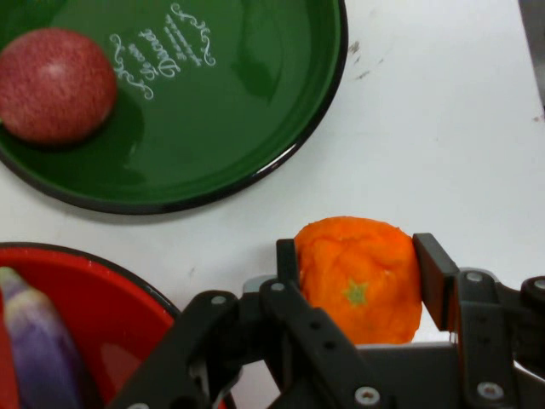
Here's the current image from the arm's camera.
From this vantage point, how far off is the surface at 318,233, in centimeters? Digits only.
19.7

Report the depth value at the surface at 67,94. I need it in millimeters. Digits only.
269

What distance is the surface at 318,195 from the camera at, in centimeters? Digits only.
30.0

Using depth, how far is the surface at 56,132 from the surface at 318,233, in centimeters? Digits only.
16.4

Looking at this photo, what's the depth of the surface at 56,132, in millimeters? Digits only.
279

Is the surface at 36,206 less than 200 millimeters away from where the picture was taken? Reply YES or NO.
NO

